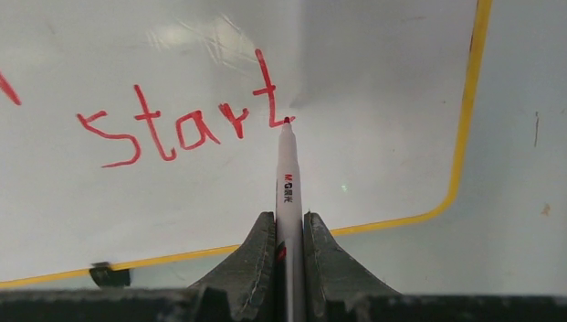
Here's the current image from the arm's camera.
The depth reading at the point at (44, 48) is 17.6 cm.
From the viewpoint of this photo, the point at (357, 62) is 18.9 cm away.
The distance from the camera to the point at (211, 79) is 19.0 cm.
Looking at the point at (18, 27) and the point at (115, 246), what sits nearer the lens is the point at (18, 27).
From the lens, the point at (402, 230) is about 28.4 cm away.
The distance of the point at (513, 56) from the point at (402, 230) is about 14.9 cm.
